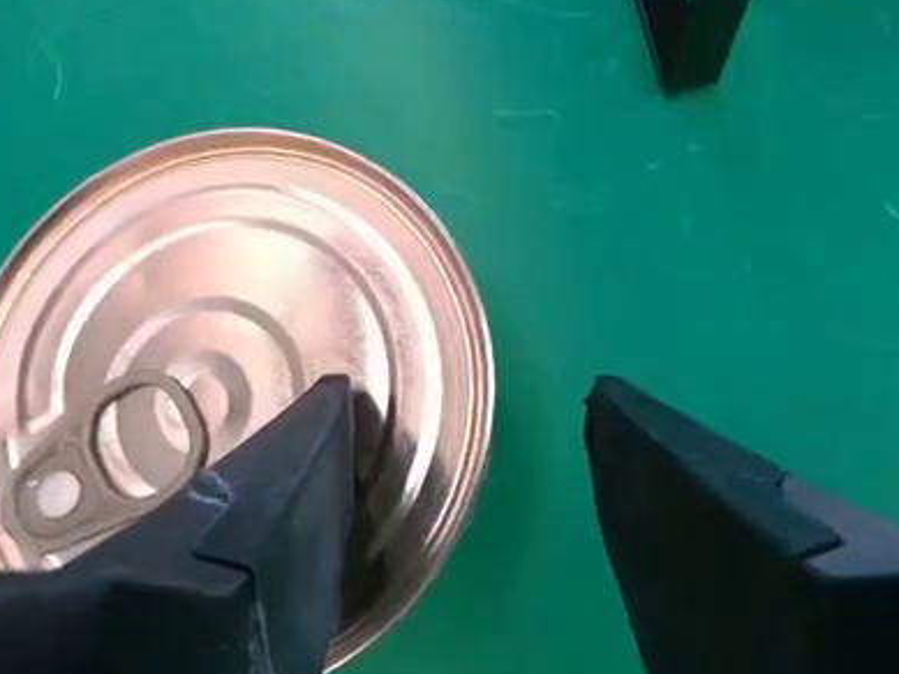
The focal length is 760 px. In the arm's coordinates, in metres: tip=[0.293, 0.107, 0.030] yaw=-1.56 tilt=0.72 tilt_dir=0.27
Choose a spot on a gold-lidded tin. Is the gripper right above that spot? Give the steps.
Gold-lidded tin: pixel (223, 377)
Going straight down, the gripper lands at: (488, 423)
Error right in the picture ≈ -0.041 m
Error up in the picture ≈ 0.008 m
Picture right, in the arm's axes = (cos(yaw), sin(yaw)) = (cos(-1.56), sin(-1.56)) = (0.011, -1.000)
Picture up, in the arm's axes = (-sin(yaw), cos(yaw)) = (1.000, 0.011)
Move = error right × picture right + error up × picture up = -0.041 × (0.011, -1.000) + 0.008 × (1.000, 0.011) = (0.008, 0.041) m
New position = tip + move = (0.293, 0.107) + (0.008, 0.041) = (0.301, 0.148) m
Distance to move = √(0.008² + 0.041²) = 0.042 m
Lined up (within 0.02 m)? 0.042 ≥ 0.02, so no
